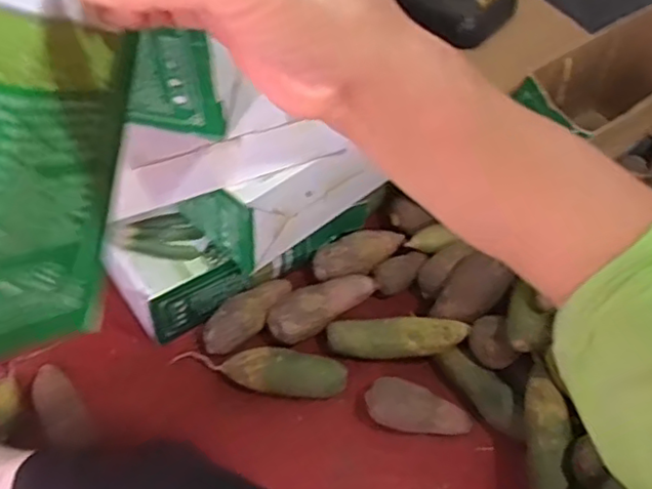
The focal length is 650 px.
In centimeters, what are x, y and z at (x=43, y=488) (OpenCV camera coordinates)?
(-27.0, 23.4, 64.2)

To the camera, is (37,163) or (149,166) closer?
(37,163)

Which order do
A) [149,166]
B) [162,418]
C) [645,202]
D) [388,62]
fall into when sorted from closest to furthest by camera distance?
[388,62], [645,202], [149,166], [162,418]

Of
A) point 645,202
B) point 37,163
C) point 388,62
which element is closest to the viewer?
point 388,62

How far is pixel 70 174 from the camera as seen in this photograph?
28.6cm

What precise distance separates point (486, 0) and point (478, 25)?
0.143ft

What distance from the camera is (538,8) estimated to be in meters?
1.339

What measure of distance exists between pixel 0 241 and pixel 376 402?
714mm

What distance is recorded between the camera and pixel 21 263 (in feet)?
0.922

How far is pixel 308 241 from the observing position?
1014 mm

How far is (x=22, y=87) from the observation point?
240mm

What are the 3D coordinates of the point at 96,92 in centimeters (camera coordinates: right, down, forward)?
(-9.8, -6.5, 28.6)

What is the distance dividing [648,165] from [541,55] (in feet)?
1.396

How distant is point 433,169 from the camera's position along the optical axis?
0.939 feet

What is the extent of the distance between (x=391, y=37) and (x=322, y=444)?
0.752 meters

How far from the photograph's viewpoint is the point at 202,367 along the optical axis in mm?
964

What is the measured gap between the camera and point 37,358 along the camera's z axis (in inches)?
37.68

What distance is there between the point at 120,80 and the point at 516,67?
4.504 ft

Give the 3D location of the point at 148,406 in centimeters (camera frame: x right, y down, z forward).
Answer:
(-24.3, 22.2, 90.9)

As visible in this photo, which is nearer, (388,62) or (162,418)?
(388,62)

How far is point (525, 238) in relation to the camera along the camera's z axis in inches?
12.11

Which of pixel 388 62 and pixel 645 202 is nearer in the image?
pixel 388 62

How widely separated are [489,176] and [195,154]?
52.7 centimetres
